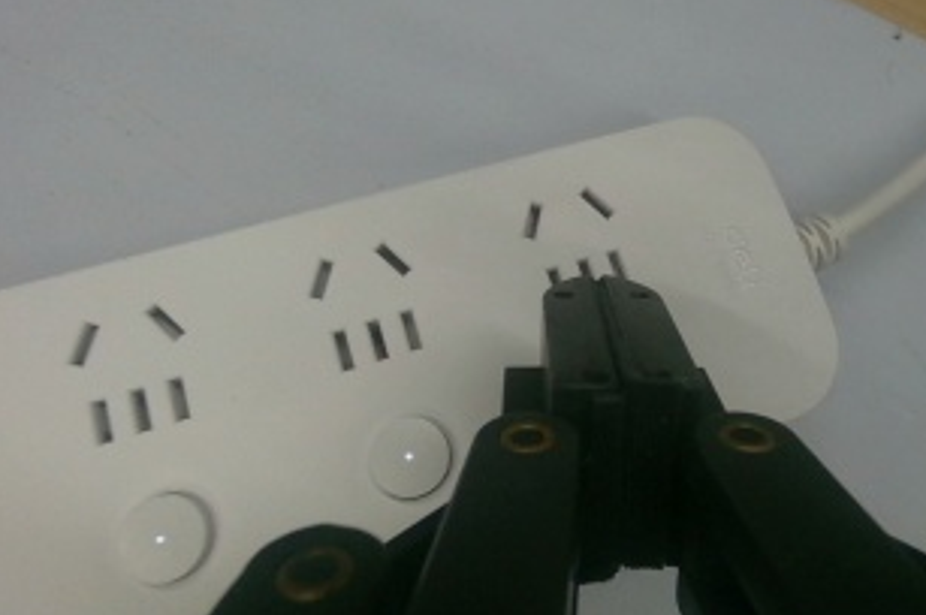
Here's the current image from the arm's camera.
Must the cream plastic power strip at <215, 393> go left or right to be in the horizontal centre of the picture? Right
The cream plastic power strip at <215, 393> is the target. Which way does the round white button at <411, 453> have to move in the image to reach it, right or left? Left
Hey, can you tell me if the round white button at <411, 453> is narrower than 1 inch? Yep
